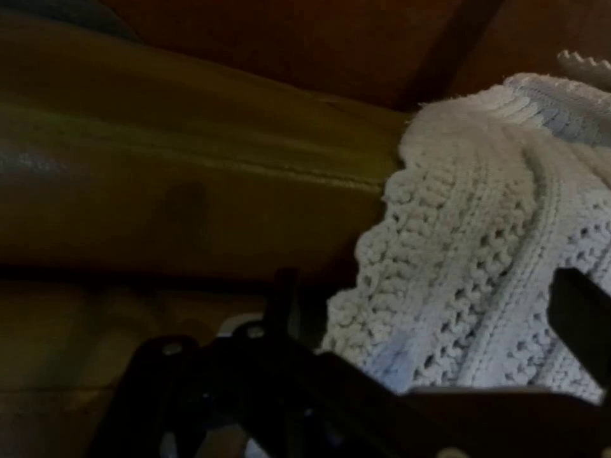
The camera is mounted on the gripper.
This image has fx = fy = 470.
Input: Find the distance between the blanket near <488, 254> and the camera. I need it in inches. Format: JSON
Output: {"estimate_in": 8}
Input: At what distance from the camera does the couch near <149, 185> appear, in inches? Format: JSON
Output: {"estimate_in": 6}
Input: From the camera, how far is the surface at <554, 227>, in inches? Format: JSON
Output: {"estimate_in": 9}
